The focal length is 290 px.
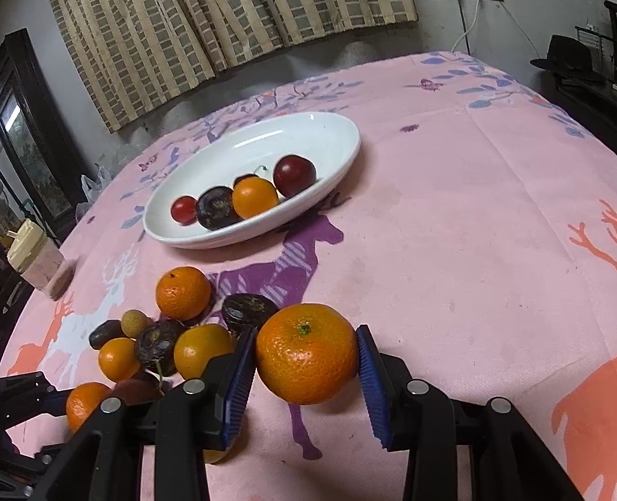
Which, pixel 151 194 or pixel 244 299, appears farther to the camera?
pixel 151 194

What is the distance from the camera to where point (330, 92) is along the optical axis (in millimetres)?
503

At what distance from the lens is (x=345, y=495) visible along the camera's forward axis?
0.093m

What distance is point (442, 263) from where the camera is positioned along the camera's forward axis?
167 mm

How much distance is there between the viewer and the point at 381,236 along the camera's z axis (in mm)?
200

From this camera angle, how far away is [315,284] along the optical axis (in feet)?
0.629

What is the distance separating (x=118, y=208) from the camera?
0.453m

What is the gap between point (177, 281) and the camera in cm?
19.4

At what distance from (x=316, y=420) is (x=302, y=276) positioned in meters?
0.099

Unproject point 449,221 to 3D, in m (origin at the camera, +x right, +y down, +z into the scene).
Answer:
(0.100, -0.022, 0.188)

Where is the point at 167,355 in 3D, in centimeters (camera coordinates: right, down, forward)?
(-9.4, 6.9, 16.5)

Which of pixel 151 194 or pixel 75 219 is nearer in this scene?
pixel 151 194

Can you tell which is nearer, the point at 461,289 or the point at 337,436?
the point at 337,436

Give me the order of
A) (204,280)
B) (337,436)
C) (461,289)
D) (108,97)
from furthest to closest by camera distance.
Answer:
(108,97)
(204,280)
(461,289)
(337,436)

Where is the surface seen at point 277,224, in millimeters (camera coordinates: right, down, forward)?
(-24, -20, 226)

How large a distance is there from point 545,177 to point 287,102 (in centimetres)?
49.3

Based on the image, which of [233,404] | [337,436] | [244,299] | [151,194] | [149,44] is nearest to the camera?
[233,404]

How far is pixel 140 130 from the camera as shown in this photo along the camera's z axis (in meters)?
1.186

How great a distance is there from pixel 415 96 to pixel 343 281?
35.0 centimetres

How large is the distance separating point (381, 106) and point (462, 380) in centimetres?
38.4

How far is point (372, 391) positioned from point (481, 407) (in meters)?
0.036

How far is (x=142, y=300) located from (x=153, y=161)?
0.466 m

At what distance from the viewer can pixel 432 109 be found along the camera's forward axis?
1.060 ft
